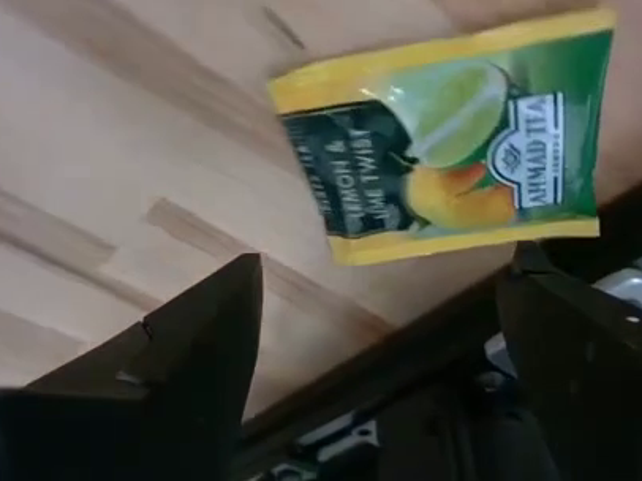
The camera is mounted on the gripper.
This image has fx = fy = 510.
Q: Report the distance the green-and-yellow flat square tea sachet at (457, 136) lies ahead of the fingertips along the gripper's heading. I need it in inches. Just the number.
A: 1.1
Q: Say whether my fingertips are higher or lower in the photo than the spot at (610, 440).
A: higher
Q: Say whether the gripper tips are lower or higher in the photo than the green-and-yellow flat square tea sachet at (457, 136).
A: lower
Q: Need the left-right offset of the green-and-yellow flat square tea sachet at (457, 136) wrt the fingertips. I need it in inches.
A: 0.7 to the right
